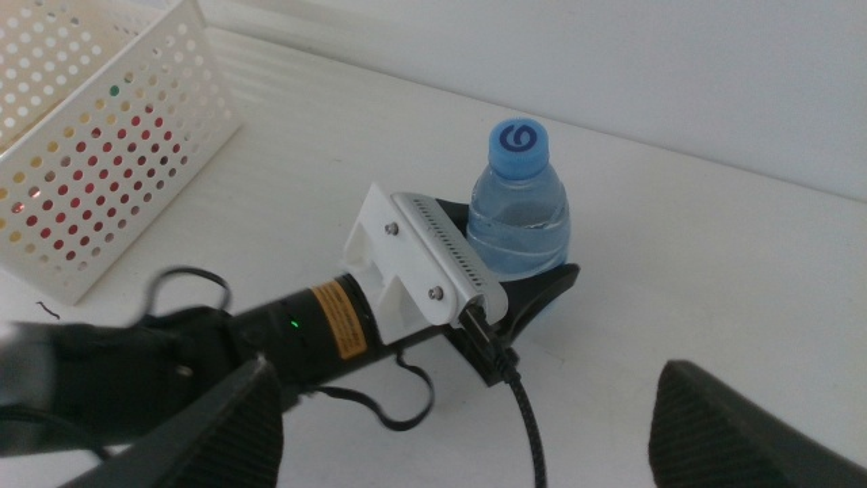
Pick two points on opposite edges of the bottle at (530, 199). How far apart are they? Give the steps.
Physical size ≈ 5.5 cm
Edges: (470, 199), (566, 199)
Size in pixels = 566 - 470 = 96 px
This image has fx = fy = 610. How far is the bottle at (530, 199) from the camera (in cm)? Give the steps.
Depth = focal length · physical size / size in pixels = 610 · 5.5 / 96 = 34.9 cm
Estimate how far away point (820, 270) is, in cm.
43.2
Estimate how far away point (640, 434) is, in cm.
38.3
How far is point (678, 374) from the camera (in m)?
0.109
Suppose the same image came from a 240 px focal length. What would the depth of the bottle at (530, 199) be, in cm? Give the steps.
Depth = focal length · physical size / size in pixels = 240 · 5.5 / 96 = 13.8 cm
